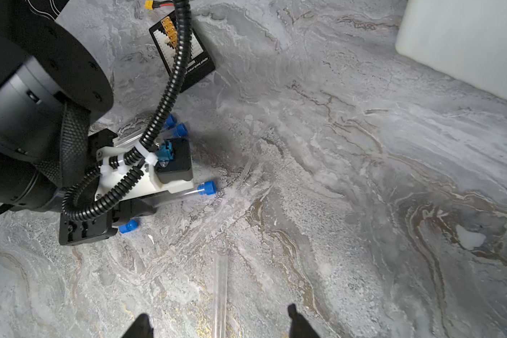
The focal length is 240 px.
With the bare tube at pixel (219, 279) as reference, camera depth of the black-and-yellow battery board at pixel (163, 42): farther.
If the bare tube at pixel (219, 279) were picked up and set down at the loose stopper at pixel (128, 226), it would have traveled across the image to the left.
Vertical direction of the bare tube at pixel (219, 279) from the black-and-yellow battery board at pixel (163, 42) in the frame: down
